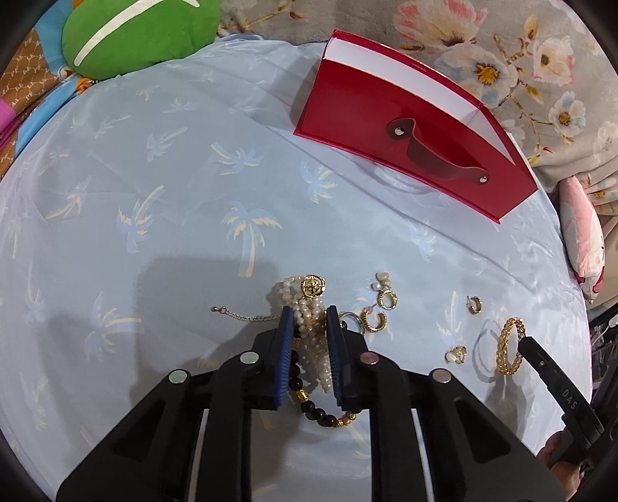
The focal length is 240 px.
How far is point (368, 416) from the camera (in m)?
0.12
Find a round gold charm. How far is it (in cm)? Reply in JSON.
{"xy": [312, 286], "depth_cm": 13.4}
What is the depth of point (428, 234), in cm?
20.9
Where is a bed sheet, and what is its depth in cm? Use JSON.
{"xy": [170, 194], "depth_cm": 15.8}
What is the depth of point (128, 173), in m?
0.15
